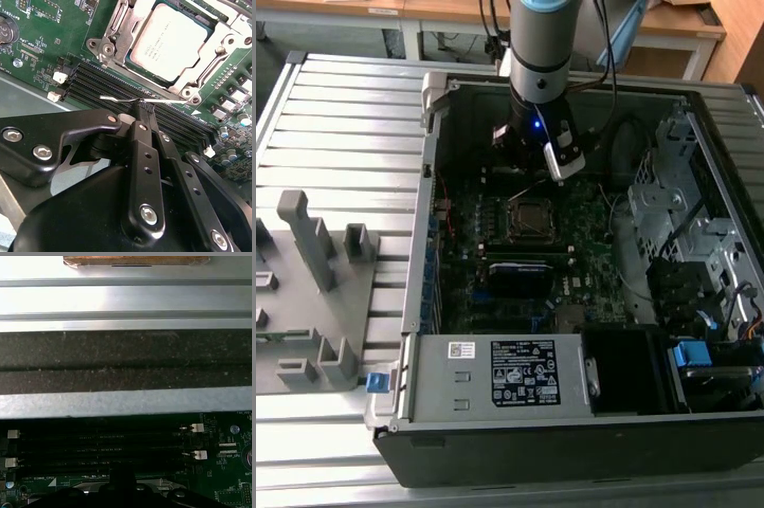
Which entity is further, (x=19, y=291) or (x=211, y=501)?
(x=19, y=291)

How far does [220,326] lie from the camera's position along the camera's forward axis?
0.812 feet

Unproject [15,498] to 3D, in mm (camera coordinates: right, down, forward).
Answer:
(-87, 92, 172)

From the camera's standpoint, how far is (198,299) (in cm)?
25.1

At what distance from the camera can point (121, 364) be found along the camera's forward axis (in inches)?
1.92

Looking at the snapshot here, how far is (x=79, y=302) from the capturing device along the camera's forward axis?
0.235 m

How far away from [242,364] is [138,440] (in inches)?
5.88

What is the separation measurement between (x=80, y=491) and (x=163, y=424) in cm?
11.0

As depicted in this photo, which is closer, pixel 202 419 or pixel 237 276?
pixel 202 419

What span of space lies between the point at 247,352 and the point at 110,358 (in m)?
0.030

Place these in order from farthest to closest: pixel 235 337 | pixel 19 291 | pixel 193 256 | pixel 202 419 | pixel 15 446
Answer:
1. pixel 193 256
2. pixel 19 291
3. pixel 202 419
4. pixel 15 446
5. pixel 235 337

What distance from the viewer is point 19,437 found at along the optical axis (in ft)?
0.569

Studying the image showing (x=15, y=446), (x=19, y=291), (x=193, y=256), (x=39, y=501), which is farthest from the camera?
(x=193, y=256)

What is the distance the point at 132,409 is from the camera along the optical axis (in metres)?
0.049

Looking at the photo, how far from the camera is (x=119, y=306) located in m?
0.239

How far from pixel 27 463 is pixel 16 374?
0.155 meters

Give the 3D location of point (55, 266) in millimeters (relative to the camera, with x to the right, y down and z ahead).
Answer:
(-76, -124, 238)

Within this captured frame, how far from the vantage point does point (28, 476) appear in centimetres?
17.6

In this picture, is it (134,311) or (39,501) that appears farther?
(134,311)

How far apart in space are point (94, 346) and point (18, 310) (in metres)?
0.215

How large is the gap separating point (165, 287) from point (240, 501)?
0.212 m

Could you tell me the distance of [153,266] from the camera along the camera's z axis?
25.3 cm

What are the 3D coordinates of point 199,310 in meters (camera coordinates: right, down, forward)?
(0.077, -0.075, 0.248)
